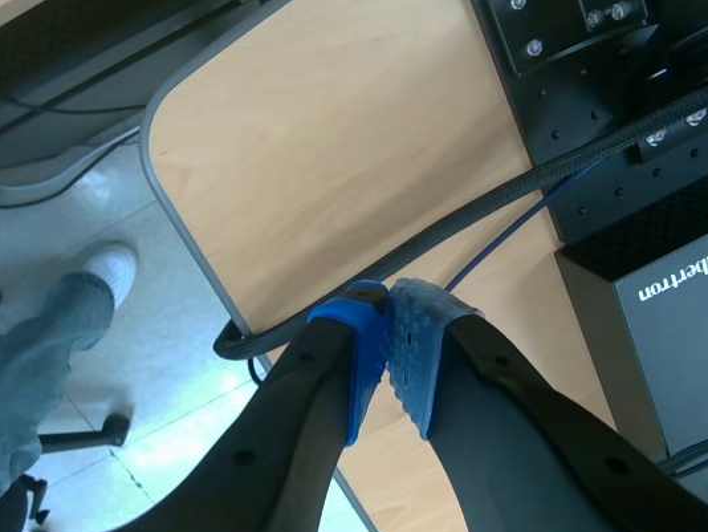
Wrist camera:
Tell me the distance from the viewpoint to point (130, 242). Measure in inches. 42 in
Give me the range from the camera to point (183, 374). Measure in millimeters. 1139 mm
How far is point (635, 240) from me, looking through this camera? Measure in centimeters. 36 cm
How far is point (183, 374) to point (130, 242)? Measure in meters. 0.31 m
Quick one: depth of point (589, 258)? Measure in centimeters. 36 cm
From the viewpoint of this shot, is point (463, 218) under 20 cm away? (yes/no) no
